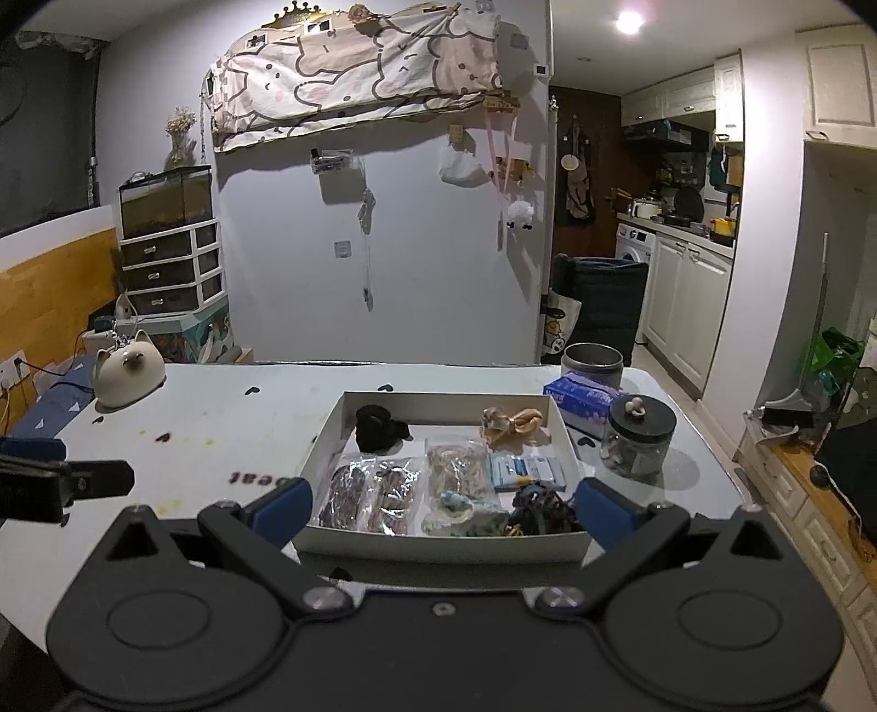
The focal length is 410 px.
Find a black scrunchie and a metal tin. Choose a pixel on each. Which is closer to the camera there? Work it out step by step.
Black scrunchie: pixel (377, 426), depth ≈ 56.7 cm
Metal tin: pixel (591, 361), depth ≈ 74.3 cm
Comparison: 56.7 < 74.3
Closer: black scrunchie
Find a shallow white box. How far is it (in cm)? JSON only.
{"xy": [439, 547], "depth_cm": 37.8}
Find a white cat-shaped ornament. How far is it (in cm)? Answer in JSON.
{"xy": [129, 369], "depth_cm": 64.9}
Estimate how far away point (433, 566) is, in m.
0.40
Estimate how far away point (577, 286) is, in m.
1.40
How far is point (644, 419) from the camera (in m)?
0.50
